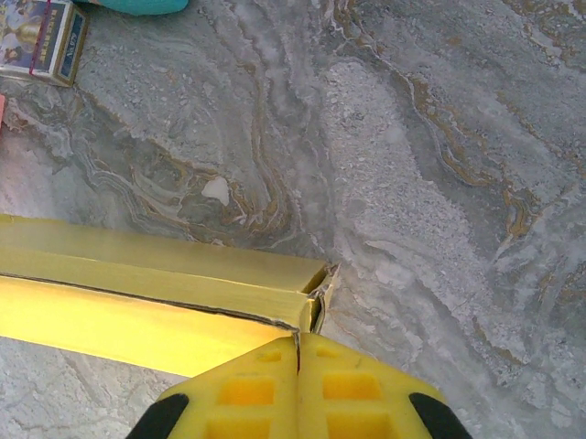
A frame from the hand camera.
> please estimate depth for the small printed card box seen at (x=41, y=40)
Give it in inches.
10.4 in
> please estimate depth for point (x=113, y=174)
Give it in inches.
10.5 in
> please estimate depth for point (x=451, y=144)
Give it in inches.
9.1 in
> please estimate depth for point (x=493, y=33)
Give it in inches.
9.2 in
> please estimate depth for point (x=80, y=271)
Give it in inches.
4.5 in
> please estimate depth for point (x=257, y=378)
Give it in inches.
2.8 in
